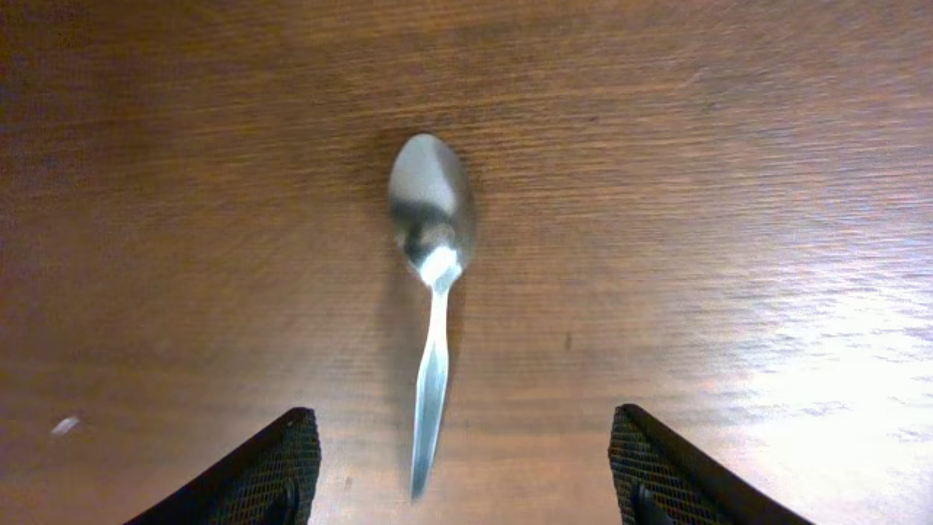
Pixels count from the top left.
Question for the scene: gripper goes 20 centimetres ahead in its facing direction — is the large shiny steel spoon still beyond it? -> no
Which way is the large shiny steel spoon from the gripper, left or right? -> left
